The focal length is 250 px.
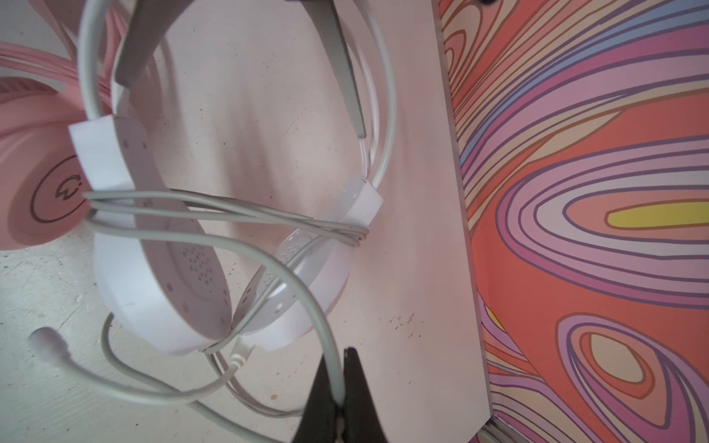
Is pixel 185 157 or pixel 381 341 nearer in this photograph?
pixel 185 157

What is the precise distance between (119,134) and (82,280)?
17.5 cm

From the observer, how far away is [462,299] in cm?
46.2

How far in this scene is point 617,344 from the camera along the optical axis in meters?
0.35

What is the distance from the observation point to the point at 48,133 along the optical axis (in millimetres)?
141

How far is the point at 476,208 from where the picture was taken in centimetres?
46.5

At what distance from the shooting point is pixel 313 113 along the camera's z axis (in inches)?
12.13

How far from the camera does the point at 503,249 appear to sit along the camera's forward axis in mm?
444

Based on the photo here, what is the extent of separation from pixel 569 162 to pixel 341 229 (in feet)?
1.19

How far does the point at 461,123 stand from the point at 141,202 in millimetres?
476

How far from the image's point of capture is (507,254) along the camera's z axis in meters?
0.44

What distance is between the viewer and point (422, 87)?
0.39 meters

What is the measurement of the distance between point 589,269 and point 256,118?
483 millimetres

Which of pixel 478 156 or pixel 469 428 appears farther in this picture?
pixel 469 428

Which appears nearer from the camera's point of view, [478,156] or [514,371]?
[478,156]

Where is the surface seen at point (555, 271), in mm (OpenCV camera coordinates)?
(336, 74, 385)

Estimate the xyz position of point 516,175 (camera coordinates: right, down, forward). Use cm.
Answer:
(28.1, -6.7, 39.6)
